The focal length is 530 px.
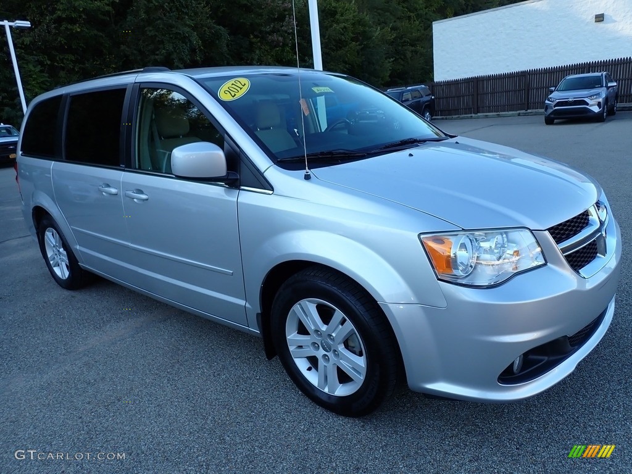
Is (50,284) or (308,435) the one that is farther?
(50,284)

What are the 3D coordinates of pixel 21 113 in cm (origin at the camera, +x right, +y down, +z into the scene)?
(-1439, -602, 2592)

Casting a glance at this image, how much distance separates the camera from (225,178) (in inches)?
113

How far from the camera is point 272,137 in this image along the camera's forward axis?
9.80 feet

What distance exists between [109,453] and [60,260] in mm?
2800

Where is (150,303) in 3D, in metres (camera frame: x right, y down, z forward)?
(-1.39, 0.56, 4.45)

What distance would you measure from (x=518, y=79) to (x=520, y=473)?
25.8 metres

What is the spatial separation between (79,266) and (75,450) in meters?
2.39

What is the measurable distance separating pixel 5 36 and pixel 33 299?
91.1 feet

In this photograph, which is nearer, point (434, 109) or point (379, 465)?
point (379, 465)

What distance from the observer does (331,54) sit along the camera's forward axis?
3816 cm

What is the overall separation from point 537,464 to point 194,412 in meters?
1.71

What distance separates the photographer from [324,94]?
3617 mm

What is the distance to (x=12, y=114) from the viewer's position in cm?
2575

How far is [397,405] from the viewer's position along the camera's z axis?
9.11 feet

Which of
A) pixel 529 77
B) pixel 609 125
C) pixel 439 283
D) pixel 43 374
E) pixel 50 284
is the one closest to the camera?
pixel 439 283

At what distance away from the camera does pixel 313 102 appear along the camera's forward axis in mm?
3500

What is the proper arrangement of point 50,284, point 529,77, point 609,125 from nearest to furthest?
1. point 50,284
2. point 609,125
3. point 529,77

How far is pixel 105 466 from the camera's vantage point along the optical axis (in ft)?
8.20

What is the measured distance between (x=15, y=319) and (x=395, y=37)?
5082 centimetres

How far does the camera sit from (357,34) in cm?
3997

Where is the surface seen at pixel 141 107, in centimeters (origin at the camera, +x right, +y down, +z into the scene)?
(-117, -87, 355)

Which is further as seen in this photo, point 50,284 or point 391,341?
point 50,284
